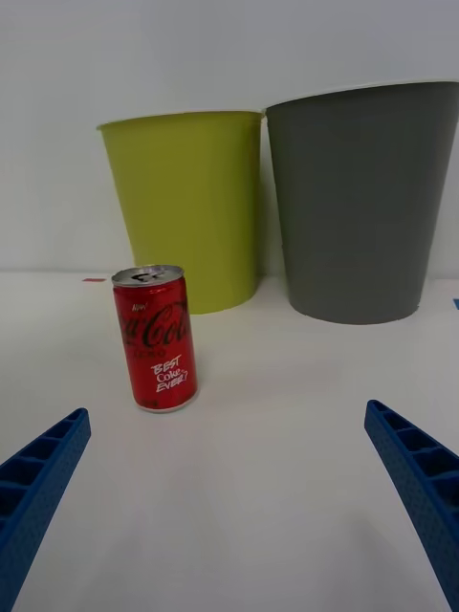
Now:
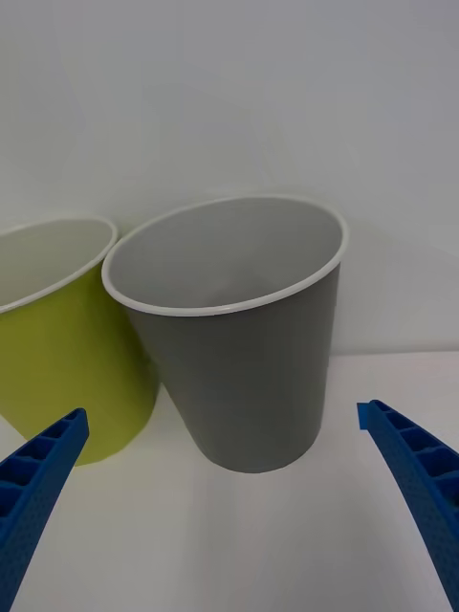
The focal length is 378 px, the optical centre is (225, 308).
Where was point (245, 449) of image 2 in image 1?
[351, 288]
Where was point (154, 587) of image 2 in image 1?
[261, 367]
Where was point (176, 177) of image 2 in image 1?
[313, 89]
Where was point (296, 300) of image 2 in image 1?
[432, 92]
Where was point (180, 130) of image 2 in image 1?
[325, 48]
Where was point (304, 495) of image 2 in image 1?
[404, 336]
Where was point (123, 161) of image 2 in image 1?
[275, 73]
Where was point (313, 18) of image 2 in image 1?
out of view
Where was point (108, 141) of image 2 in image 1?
[267, 56]
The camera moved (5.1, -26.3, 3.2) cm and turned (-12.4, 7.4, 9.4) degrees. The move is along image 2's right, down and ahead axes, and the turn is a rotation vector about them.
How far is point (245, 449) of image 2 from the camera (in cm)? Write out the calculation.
Match in image 1: (351, 288)
Lens distortion: small
Without the rotation = (351, 288) rotated by (12.4, -7.4, -9.4) degrees = (291, 189)
Shift in y = 189 - 449 = -260 px
Pixels from centre = 189 - 308 = -119 px
Depth = (focal length × move down - pixels from centre × move ahead) / shift = (378 × (-26.3) - (-119) × 3.2) / (-260) = (-9941.4 - (-380.8)) / (-260) = -9560.6 / (-260) = 36.8 cm
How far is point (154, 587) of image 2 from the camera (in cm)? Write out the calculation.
Match in image 1: (261, 367)
Lens distortion: too large to triangulate
Depth ≈ 31.7 cm
